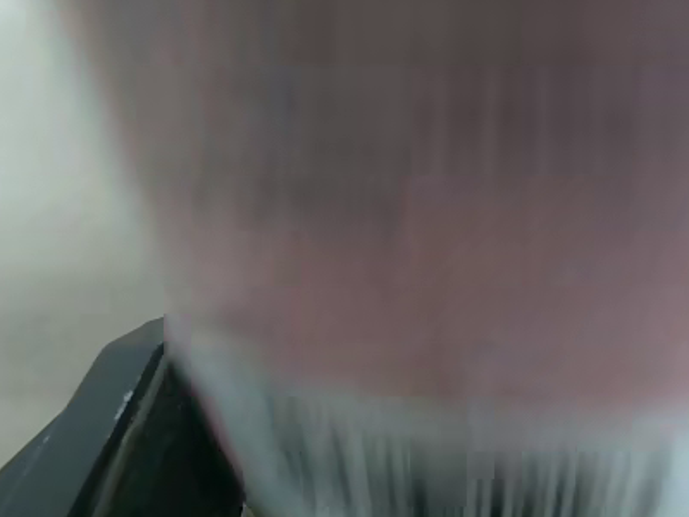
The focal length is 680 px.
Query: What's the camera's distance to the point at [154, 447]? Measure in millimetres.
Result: Depth: 64 mm.
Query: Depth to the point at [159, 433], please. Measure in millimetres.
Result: Approximately 65 mm.
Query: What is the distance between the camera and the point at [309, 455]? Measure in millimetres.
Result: Depth: 57 mm.
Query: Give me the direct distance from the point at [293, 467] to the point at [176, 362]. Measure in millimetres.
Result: It comes to 17 mm.
